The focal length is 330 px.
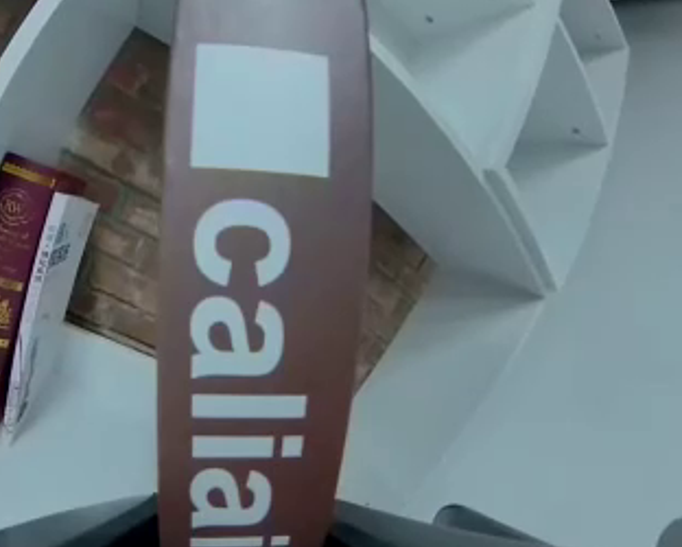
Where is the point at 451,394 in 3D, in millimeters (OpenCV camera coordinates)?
(204, 206, 588)

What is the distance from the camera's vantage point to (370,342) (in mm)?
796

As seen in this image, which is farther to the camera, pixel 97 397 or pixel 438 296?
pixel 438 296

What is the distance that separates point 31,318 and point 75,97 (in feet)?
0.868

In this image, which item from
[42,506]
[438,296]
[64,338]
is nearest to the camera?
[42,506]

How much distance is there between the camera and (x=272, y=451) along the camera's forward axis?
0.182 feet

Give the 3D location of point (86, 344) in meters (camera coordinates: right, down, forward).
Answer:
(-0.366, 0.098, 0.378)

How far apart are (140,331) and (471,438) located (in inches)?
23.25

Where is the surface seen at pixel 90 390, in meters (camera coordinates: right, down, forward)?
(-0.349, 0.164, 0.358)

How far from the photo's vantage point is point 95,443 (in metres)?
0.281

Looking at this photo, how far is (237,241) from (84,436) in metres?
0.409

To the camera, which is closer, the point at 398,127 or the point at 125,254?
the point at 398,127

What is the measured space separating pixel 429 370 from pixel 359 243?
2.080 ft

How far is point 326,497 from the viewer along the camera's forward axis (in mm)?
61

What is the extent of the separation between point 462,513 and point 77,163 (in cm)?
59.8

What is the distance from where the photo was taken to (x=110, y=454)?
0.932ft

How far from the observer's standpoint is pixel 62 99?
24.4 cm

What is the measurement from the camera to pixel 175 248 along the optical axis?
0.047 meters

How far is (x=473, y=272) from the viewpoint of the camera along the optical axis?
0.685 m

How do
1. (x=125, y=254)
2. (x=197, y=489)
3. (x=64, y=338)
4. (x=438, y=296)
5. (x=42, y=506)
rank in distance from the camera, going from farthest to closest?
1. (x=438, y=296)
2. (x=125, y=254)
3. (x=64, y=338)
4. (x=42, y=506)
5. (x=197, y=489)

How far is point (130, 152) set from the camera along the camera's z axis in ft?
1.429

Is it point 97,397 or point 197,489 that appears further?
point 97,397

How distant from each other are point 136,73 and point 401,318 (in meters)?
0.740
